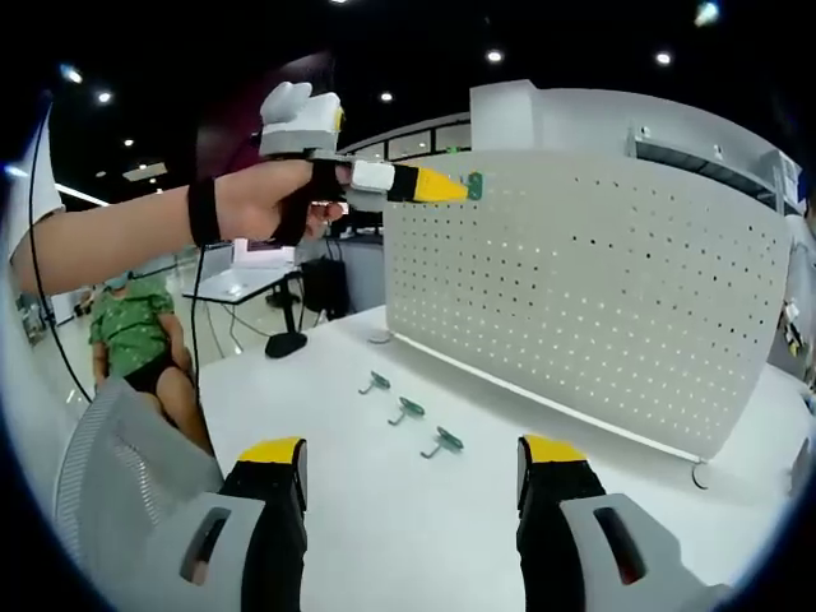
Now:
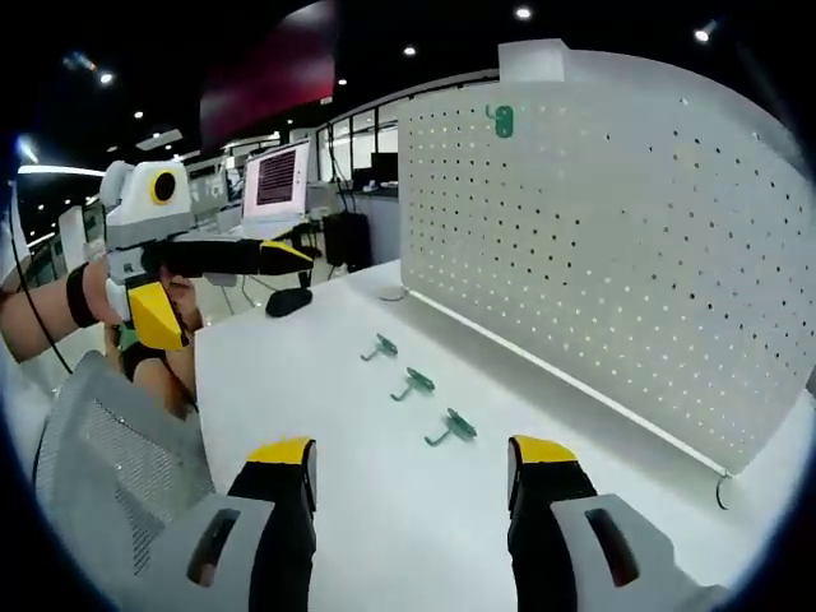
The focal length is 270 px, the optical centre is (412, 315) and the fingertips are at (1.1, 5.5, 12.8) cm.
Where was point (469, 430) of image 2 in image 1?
[457, 443]
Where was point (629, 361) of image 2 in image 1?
[603, 382]
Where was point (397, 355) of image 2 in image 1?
[389, 388]
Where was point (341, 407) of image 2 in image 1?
[344, 432]
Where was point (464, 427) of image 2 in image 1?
[453, 441]
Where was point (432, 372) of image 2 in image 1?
[422, 401]
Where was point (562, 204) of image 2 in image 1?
[527, 255]
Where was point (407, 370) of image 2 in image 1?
[400, 399]
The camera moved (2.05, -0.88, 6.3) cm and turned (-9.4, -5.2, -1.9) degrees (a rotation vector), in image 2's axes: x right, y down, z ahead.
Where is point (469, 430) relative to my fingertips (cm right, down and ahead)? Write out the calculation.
Match in image 1: (457, 443)
Lens distortion: too large to triangulate
Estimated depth ≈ 25.3 cm
Right of the camera ≈ 5.9 cm
Down from the camera ≈ 11.7 cm
Offset = (right, down, depth) - fingertips = (5.9, 11.7, 25.3) - (1.1, 5.5, 12.8) = (4.8, 6.2, 12.5) cm
Between the fingers? no
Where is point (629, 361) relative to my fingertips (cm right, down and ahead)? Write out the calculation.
Match in image 1: (603, 382)
Lens distortion: too large to triangulate
Estimated depth ≈ 23.8 cm
Right of the camera ≈ 25.5 cm
Down from the camera ≈ 5.4 cm
Offset = (right, down, depth) - fingertips = (25.5, 5.4, 23.8) - (1.1, 5.5, 12.8) = (24.4, -0.1, 11.0) cm
Between the fingers? no
